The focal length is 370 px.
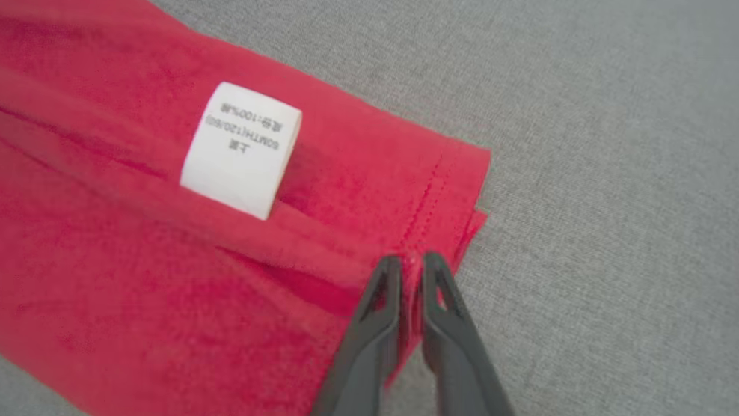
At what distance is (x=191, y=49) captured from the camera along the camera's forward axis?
0.145 m

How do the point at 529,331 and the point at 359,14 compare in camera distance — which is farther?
the point at 359,14

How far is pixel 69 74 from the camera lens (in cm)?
14.7

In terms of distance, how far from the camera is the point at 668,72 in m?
0.163

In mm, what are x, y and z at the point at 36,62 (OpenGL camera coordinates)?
(-124, 54, -148)

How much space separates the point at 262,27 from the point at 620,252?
6.82 inches

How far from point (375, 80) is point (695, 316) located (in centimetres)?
15.9

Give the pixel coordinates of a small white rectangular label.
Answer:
(240, 150)

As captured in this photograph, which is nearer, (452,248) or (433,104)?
(452,248)

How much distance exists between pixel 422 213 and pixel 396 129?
0.111ft

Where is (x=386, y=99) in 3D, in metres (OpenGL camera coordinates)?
(0.007, 0.043, -0.150)

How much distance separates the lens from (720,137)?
155 mm

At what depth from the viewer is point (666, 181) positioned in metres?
0.146

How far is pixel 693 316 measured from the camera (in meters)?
0.129

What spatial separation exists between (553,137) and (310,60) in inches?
4.17

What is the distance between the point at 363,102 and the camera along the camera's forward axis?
142 millimetres

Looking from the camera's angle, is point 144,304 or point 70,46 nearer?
point 144,304

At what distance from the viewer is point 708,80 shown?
163 millimetres
